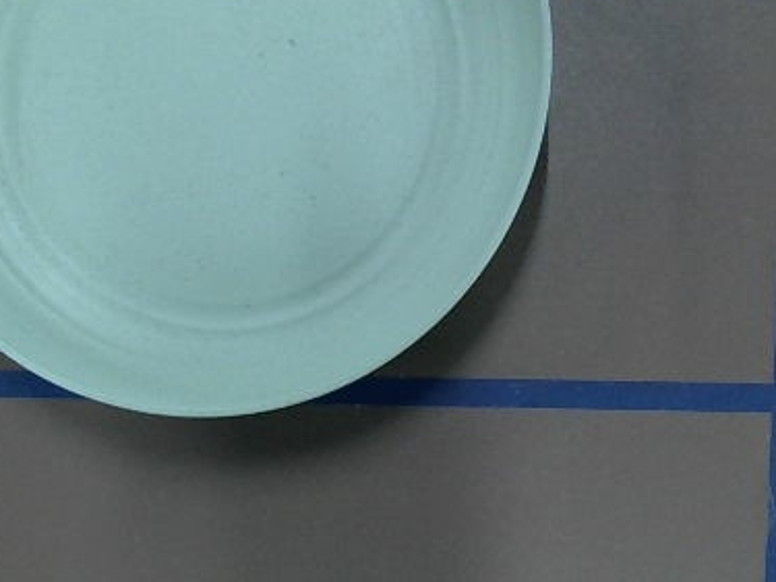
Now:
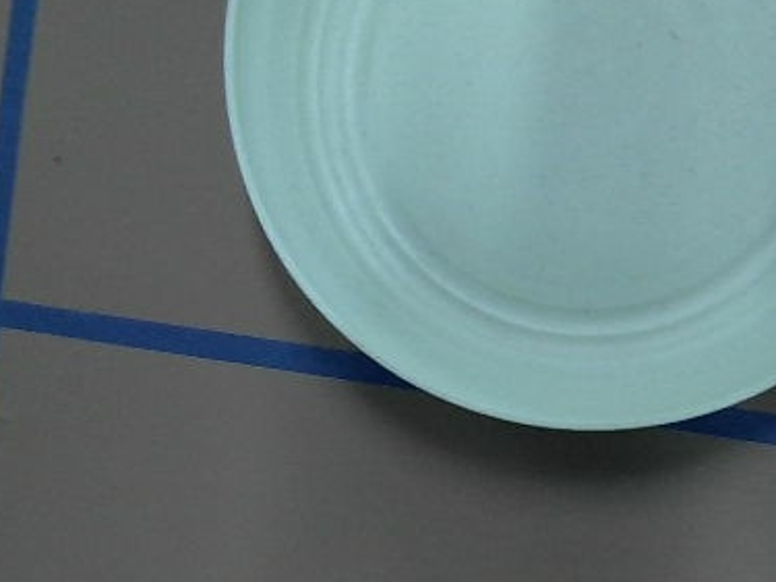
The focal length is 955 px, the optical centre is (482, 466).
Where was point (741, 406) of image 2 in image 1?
[395, 373]
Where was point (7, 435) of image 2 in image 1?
out of view
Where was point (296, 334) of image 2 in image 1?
out of view
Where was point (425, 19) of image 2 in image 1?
[61, 51]
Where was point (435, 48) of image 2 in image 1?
[75, 77]
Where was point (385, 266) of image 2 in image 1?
[53, 285]
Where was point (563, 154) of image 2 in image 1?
[208, 162]
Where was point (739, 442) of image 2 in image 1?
[406, 407]
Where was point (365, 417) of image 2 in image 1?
[62, 429]
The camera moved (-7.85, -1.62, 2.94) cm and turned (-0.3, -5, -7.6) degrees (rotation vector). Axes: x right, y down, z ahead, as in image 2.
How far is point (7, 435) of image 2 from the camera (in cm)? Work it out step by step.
Same point in image 1: out of view, so can't triangulate
Estimated depth ≈ 35.3 cm
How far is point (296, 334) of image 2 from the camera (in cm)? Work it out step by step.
Same point in image 1: out of view, so can't triangulate
Estimated depth ≈ 33.4 cm
